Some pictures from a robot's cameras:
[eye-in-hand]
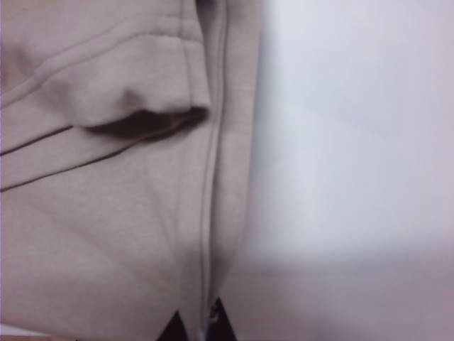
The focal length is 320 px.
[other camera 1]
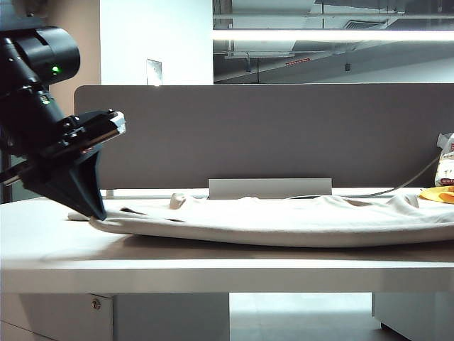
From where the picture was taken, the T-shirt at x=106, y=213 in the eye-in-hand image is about 6 in away.
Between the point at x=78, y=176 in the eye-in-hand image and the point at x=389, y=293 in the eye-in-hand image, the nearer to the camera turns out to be the point at x=389, y=293 in the eye-in-hand image.
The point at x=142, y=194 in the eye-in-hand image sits 6 in from the camera.
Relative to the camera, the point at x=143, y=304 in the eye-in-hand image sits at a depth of 6 in.
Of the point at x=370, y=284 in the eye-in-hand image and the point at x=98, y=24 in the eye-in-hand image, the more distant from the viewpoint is the point at x=98, y=24 in the eye-in-hand image.
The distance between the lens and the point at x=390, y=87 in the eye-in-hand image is 4 in.
